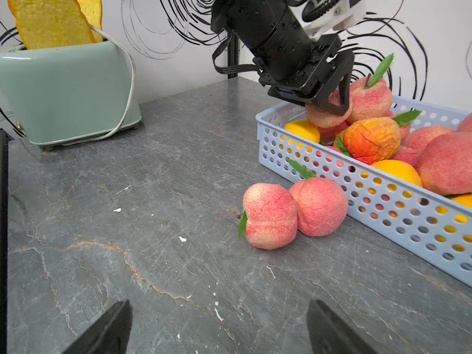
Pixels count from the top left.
**If the gripper moved right, as seen from its wrist camera, would that carry it toward the green leaf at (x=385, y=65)?**
yes

**From the camera's point of view, which way should the gripper move to reach the green leaf, left or right?**
right

